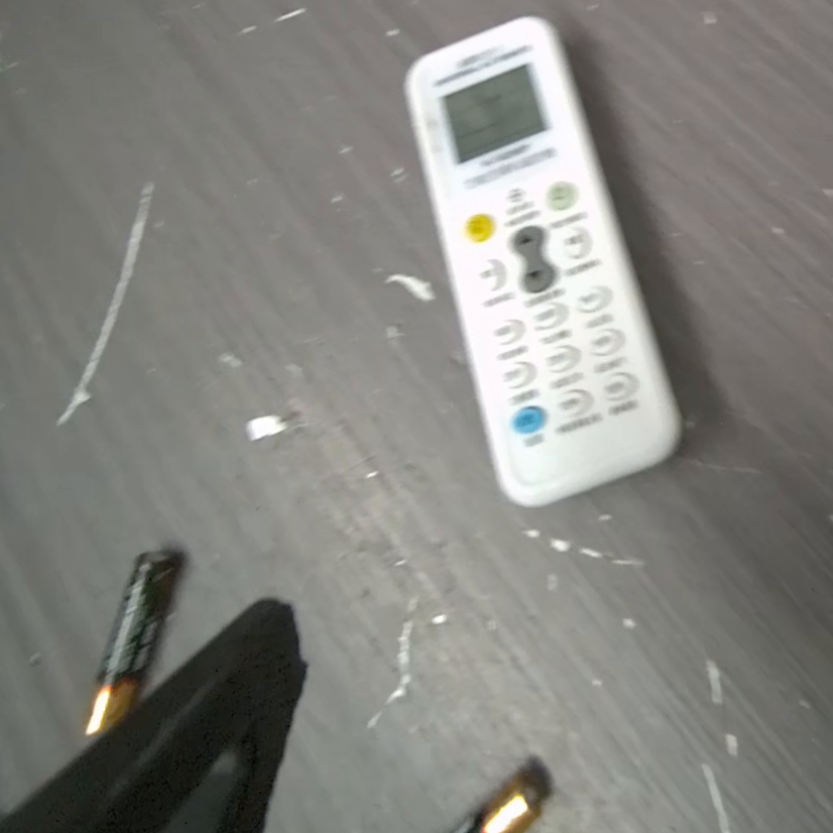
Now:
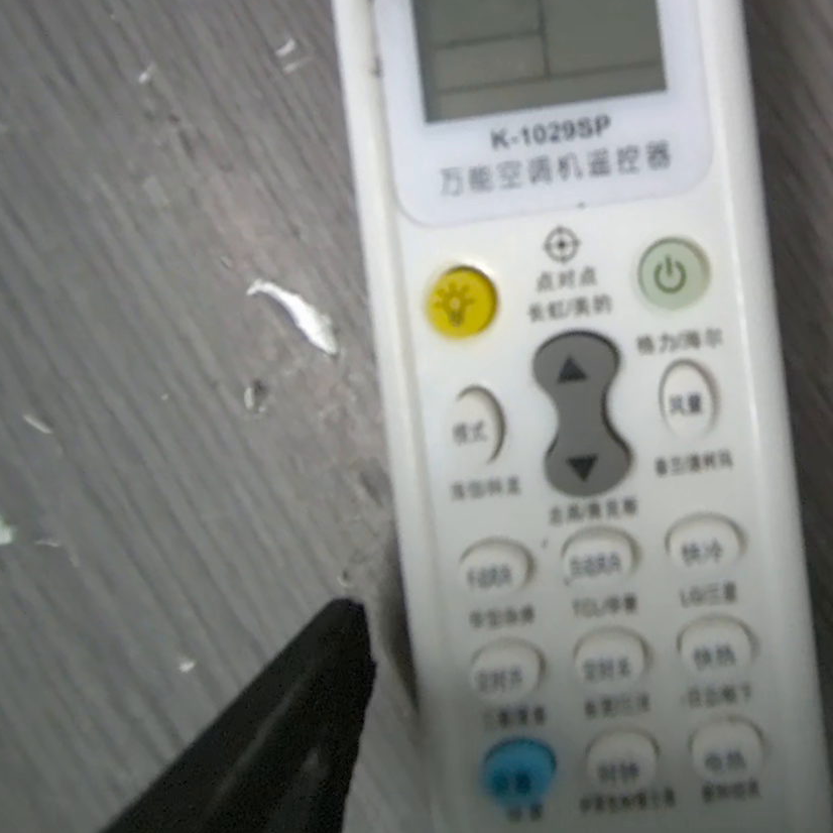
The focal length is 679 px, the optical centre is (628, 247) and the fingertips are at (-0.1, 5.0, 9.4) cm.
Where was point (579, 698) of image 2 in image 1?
[550, 381]
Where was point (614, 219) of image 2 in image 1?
[535, 180]
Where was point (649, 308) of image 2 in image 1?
[555, 211]
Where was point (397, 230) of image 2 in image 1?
[450, 206]
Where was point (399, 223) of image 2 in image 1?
[451, 203]
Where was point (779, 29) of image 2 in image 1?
[607, 108]
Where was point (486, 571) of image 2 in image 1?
[502, 331]
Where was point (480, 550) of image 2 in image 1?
[499, 326]
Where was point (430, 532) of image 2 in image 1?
[477, 324]
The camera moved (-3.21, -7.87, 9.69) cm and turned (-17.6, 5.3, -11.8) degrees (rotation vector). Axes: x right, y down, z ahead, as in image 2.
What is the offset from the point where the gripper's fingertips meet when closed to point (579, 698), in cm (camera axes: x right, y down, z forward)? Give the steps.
Match in image 1: (550, 381)
Lens distortion: small
Corrected for the turn = (550, 381) rotated by (17.6, -5.3, 11.8) degrees = (482, 147)
Disparity in y = 147 − 698 = -551 px
Pixels from centre = 147 − 247 = -100 px
Depth = (focal length × move down − pixels from centre × move ahead) / disparity = (679 × (-7.87) − (-100) × 9.69) / (-551) = (-5343.73 − (-969)) / (-551) = -4374.73 / (-551) = 7.9 cm
Right of the camera ≈ -0.6 cm
Down from the camera ≈ 4.9 cm
Offset = (right, down, depth) − fingertips = (-0.6, 4.9, 7.9) − (-0.1, 5.0, 9.4) = (-0.5, -0.1, -1.5) cm
Between the fingers? yes
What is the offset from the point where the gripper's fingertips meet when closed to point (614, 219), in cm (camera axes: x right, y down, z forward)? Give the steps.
Match in image 1: (535, 180)
Lens distortion: small
Corrected for the turn = (535, 180) rotated by (17.6, -5.3, 11.8) degrees = (499, -74)
Disparity in y = -74 − 219 = -293 px
Pixels from centre = -74 − 247 = -321 px
Depth = (focal length × move down − pixels from centre × move ahead) / disparity = (679 × (-7.87) − (-321) × 9.69) / (-293) = (-5343.73 − (-3110.49)) / (-293) = -2233.24 / (-293) = 7.6 cm
Right of the camera = (x − centre x) × depth / focal length = (614 − 628) × 7.6 / 679 = -0.2 cm
Down from the camera = (y − centre y) × depth / focal length = (219 − 247) × 7.6 / 679 = -0.3 cm
Offset = (right, down, depth) − fingertips = (-0.2, -0.3, 7.6) − (-0.1, 5.0, 9.4) = (-0.1, -5.3, -1.8) cm
Between the fingers? no
